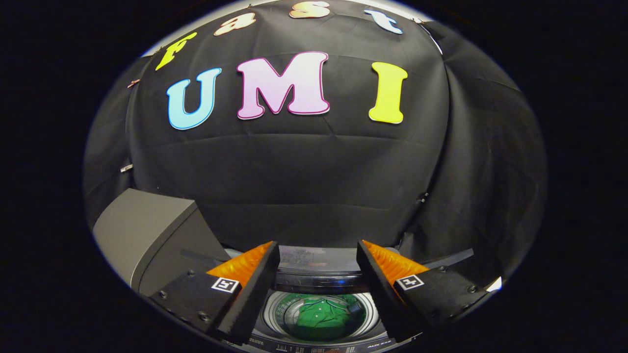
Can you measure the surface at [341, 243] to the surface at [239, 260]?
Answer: 79.6cm
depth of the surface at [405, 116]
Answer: 55.9cm
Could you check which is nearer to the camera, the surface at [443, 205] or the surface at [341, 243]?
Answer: the surface at [443, 205]
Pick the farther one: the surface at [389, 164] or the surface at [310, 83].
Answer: the surface at [389, 164]
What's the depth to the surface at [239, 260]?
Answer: 10.1cm
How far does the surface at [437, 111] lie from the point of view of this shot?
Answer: 52.0cm
